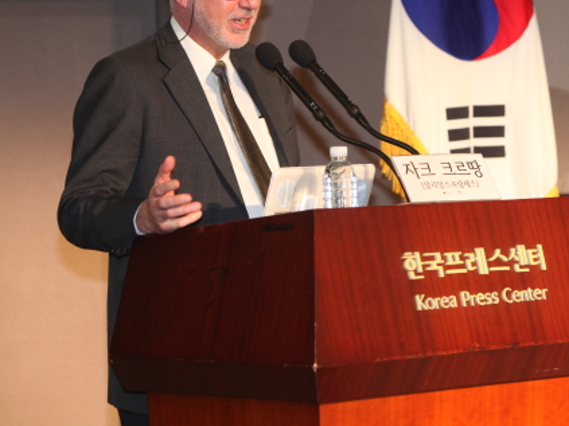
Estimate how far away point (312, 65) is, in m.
6.18
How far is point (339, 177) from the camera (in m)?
5.96
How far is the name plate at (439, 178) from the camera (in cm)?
554.0
